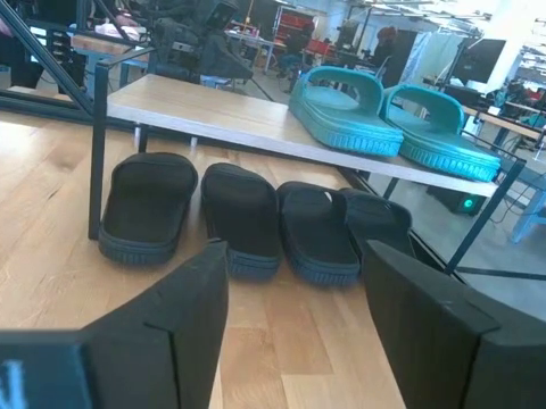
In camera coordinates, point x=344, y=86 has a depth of 47.2 centimetres.
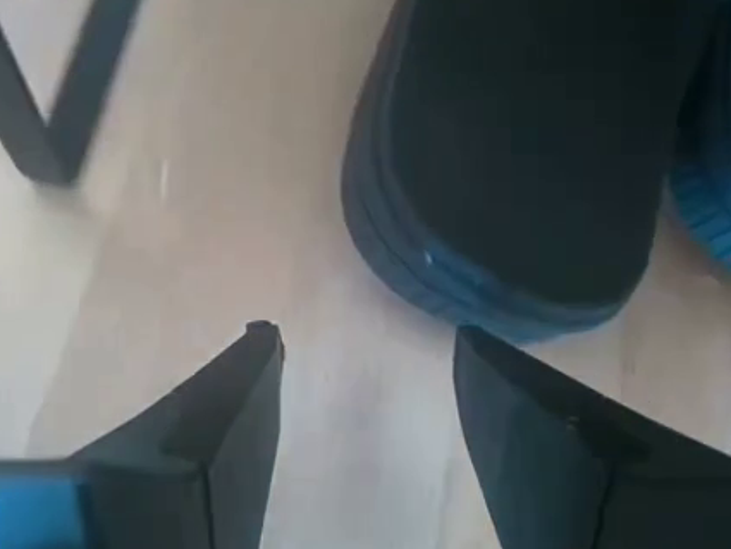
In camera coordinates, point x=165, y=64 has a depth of 15.0 centimetres.
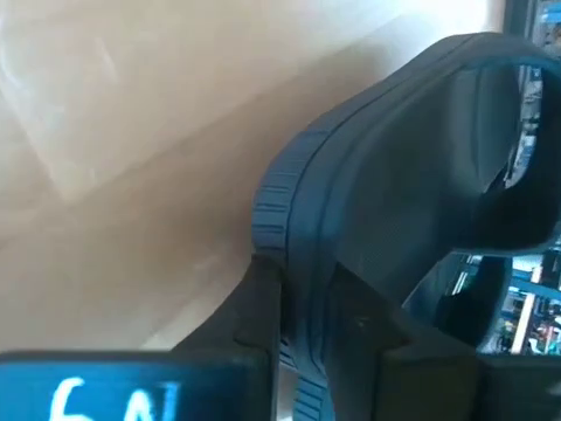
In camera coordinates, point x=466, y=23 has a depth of 30.1 centimetres.
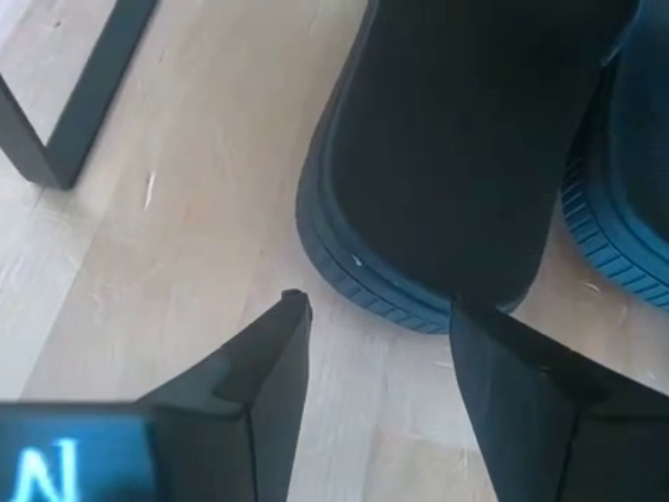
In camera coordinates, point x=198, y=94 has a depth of 15.5 centimetres.
